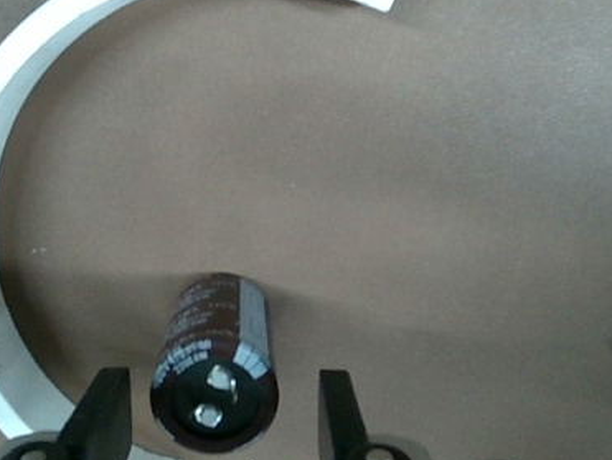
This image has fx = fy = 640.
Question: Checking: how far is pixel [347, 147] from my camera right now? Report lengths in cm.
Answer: Approximately 18.3 centimetres.

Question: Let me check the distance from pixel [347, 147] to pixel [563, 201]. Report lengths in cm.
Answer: Approximately 6.7 centimetres.

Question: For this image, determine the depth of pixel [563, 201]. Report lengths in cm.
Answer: Approximately 19.4 centimetres.

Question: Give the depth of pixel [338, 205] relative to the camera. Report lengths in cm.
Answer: Approximately 18.7 centimetres.

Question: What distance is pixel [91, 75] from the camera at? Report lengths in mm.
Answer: Approximately 170 millimetres.

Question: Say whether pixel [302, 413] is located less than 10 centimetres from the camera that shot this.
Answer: No.

